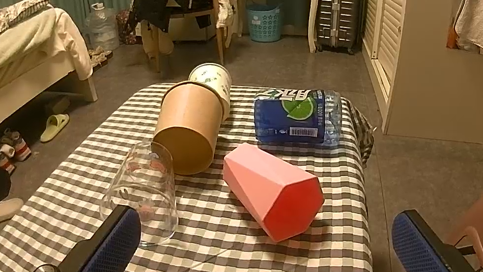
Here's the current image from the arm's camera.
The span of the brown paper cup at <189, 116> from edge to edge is 0.072m.
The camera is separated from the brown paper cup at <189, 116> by 0.334m.
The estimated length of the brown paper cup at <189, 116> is 0.116m.
